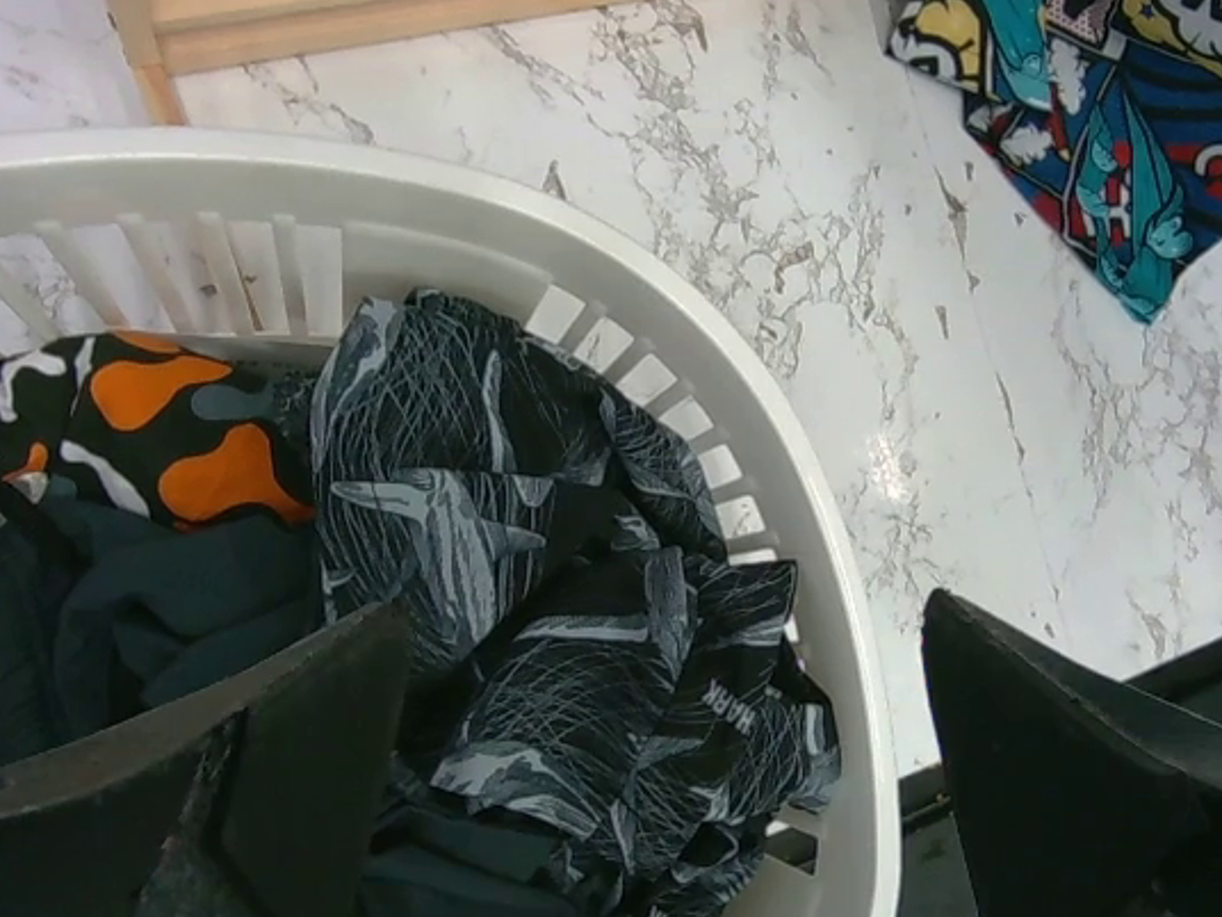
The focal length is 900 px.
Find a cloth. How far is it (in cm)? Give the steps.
Pixel: (160, 432)
Edges: (120, 508), (164, 340)
Size in the image = sqrt((164 - 120)^2 + (508 - 340)^2) = 174 px
True size: about 6.4 cm
Distance = focal length * true size / size in the image = 900 * 6.4 / 174 = 33.1 cm
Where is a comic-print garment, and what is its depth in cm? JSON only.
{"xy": [1152, 96], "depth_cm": 57.4}
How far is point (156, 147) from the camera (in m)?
0.254
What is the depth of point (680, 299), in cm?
30.5
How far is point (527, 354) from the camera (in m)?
0.321
